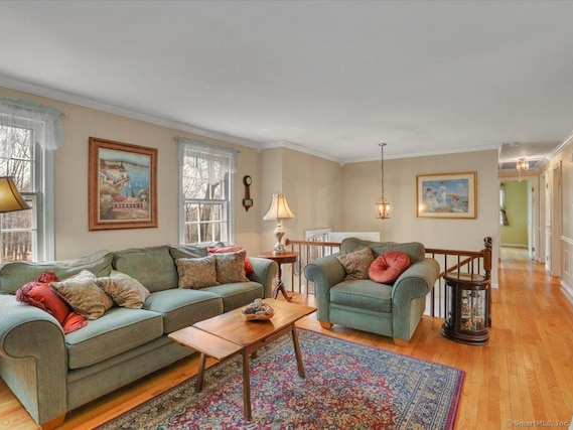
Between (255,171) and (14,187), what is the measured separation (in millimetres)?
3199

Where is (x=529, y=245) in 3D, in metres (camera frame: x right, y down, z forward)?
(6.57, 0.82, 8.80)

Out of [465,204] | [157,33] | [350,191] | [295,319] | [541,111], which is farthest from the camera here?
[350,191]

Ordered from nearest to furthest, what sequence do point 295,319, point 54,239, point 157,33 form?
1. point 157,33
2. point 295,319
3. point 54,239

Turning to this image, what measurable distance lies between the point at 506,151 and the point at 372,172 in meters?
2.28

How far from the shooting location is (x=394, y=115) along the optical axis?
3560mm

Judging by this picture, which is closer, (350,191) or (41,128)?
(41,128)

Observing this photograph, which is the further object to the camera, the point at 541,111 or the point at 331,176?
the point at 331,176

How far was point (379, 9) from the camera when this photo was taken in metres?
1.69

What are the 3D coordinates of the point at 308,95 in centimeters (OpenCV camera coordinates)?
(20, -111, 292)

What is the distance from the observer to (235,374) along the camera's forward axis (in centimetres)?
242

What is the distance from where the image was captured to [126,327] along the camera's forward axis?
211cm

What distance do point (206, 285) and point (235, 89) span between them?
1.91 meters

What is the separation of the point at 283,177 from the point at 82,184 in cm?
269

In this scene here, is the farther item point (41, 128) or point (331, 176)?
point (331, 176)

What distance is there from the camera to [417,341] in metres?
3.07

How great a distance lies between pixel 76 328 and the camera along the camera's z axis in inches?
79.2

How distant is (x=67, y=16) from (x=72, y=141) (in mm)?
1494

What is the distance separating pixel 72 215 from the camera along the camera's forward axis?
2.85 m

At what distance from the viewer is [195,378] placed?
2354 mm

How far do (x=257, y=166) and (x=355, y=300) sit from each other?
106 inches

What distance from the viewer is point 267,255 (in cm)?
418

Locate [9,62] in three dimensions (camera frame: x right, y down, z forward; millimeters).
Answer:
(-1990, -1092, 2176)
